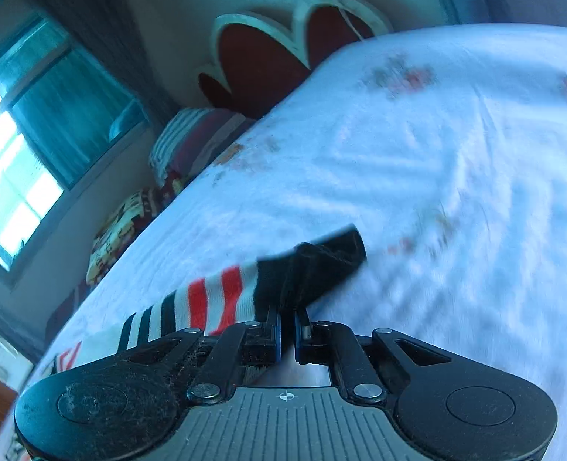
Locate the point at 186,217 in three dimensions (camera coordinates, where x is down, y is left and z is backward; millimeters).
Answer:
(-15, 110, -298)

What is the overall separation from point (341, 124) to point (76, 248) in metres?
1.818

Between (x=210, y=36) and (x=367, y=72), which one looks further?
(x=210, y=36)

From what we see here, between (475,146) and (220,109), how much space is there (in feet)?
3.740

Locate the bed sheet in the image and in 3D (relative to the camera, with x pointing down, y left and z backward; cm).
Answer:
[453, 155], at (-5.2, -11.3, -15.3)

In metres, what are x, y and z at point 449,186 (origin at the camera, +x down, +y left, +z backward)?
(-0.027, -0.097, -0.138)

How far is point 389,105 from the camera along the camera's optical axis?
9.05 inches

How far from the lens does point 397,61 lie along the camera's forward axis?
284 mm

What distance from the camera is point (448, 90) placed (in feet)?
0.660

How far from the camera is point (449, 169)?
14.6 centimetres

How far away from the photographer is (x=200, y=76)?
1538 mm

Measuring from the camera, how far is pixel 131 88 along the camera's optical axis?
132.6 cm

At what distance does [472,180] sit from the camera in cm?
13.2

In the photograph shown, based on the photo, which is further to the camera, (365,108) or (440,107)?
(365,108)

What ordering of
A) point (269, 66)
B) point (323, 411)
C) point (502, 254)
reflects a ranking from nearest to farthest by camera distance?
point (323, 411)
point (502, 254)
point (269, 66)

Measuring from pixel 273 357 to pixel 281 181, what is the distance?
0.178m

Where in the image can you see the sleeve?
(272,284)

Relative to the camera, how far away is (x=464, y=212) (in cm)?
12.3
